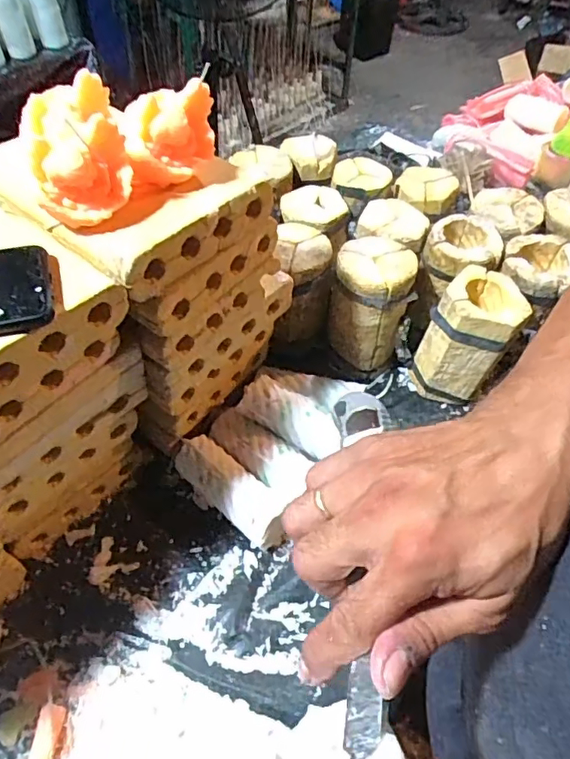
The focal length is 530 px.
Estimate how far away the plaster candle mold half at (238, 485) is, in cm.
58.2
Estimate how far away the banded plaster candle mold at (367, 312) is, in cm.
65.9
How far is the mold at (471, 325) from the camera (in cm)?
63.9
